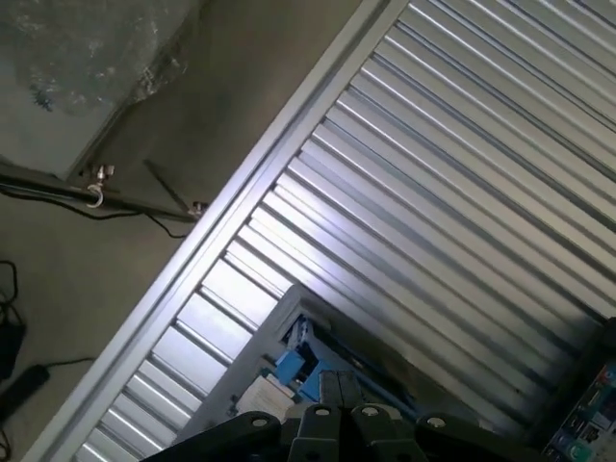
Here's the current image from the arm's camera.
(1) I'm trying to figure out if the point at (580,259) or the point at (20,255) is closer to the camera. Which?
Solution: The point at (580,259)
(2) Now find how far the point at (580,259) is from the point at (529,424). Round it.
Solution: About 16 cm
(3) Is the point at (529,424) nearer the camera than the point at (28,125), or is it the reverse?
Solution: The point at (529,424)
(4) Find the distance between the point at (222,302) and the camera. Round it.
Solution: About 36 cm
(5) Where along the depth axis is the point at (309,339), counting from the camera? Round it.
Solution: About 23 cm
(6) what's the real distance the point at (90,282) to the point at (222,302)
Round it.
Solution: About 106 cm
